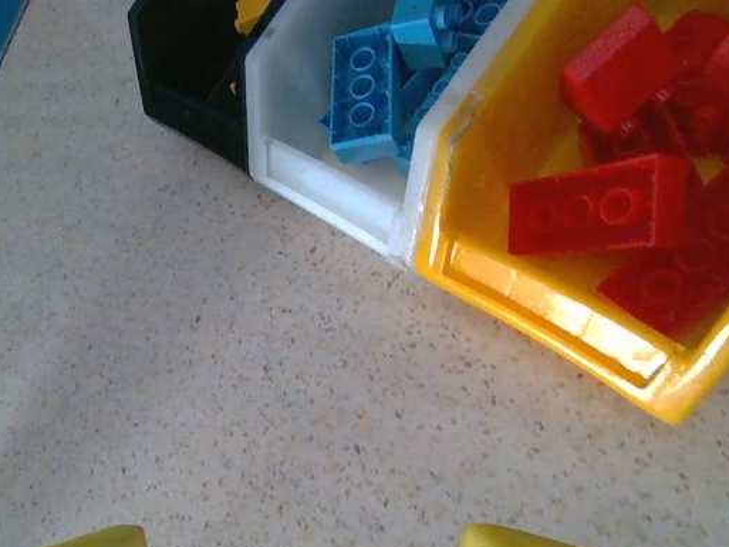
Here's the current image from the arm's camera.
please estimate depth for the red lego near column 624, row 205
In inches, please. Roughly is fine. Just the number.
8
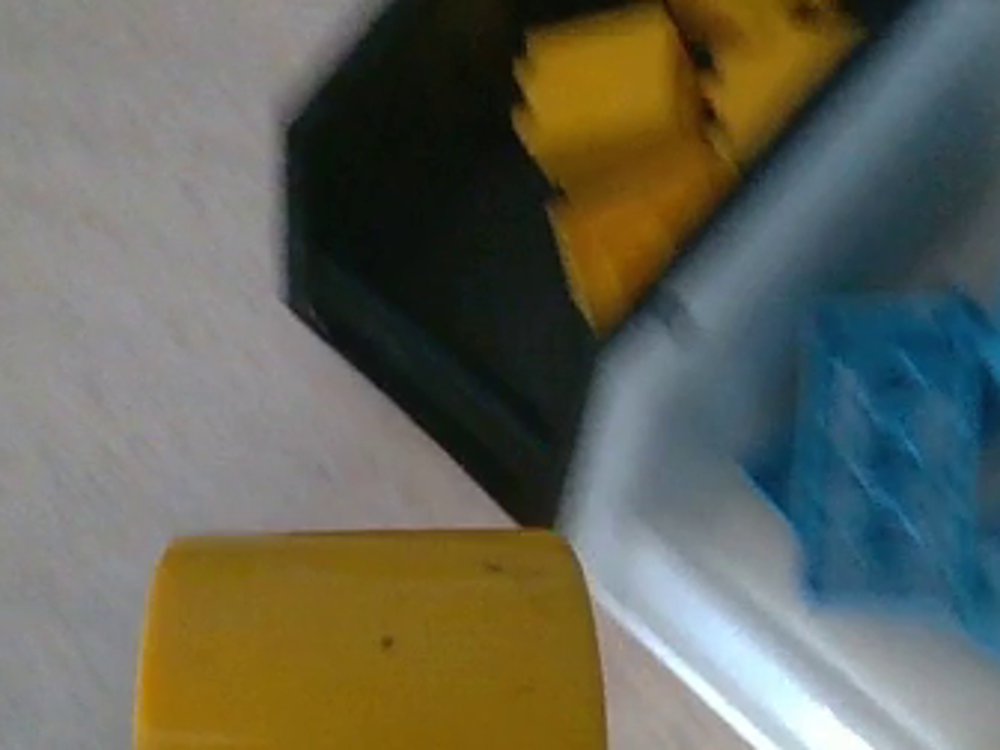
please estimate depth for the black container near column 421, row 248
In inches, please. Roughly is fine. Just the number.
14
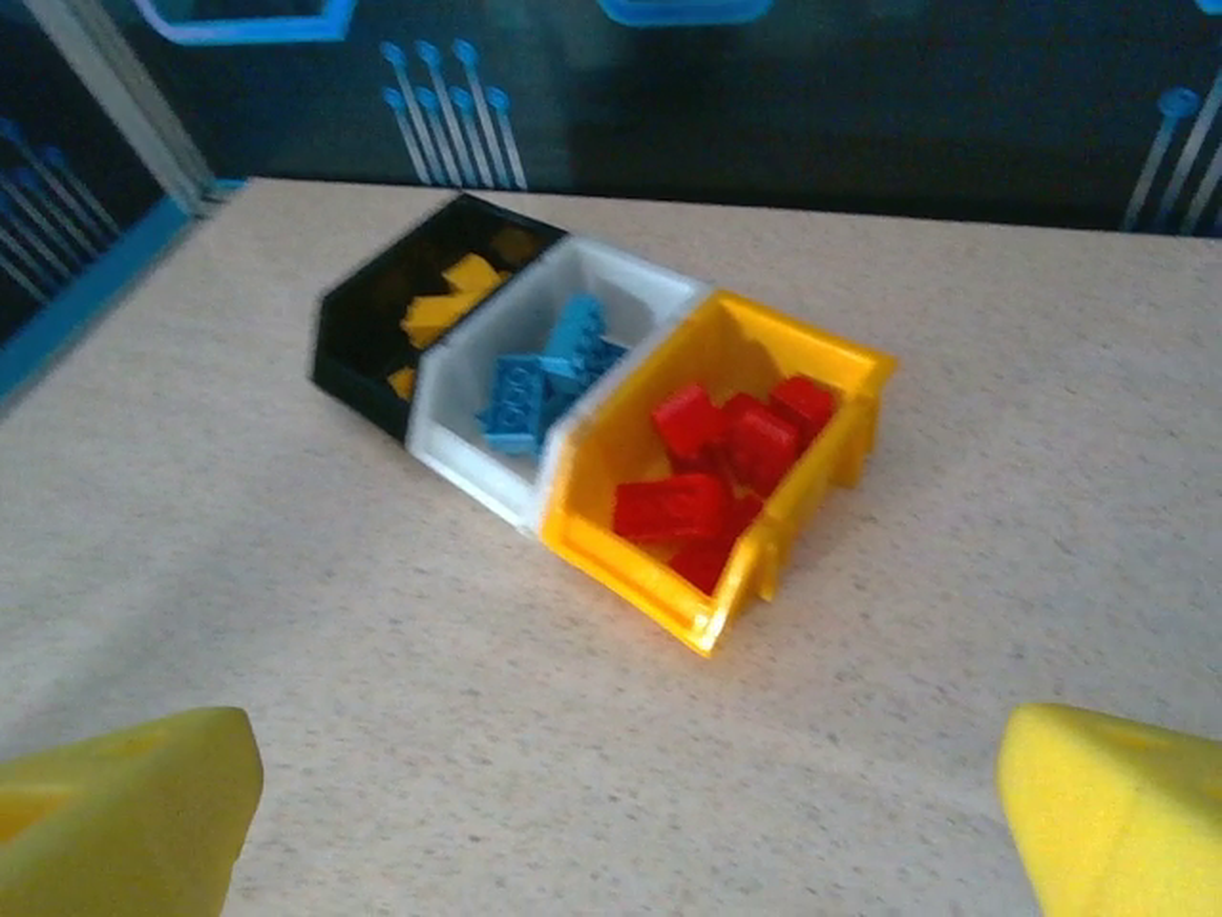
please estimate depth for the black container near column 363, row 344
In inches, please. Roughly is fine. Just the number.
22
